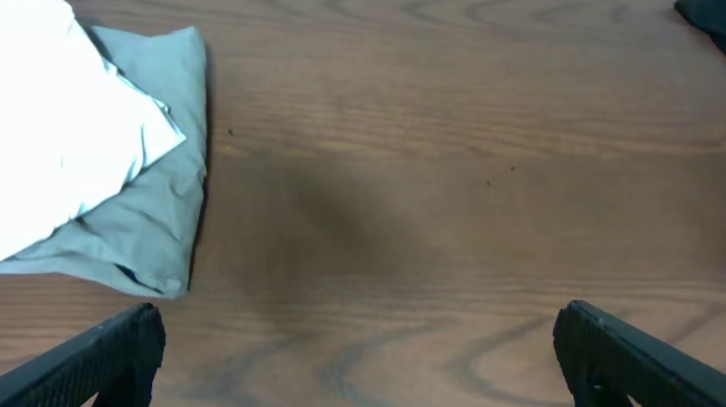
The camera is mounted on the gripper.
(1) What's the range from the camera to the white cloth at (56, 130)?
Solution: 13.1 inches or so.
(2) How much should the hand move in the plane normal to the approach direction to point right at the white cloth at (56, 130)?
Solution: Go 9.6 inches left and 1.6 inches down.
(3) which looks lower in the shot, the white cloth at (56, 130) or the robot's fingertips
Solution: The robot's fingertips are lower in the shot.
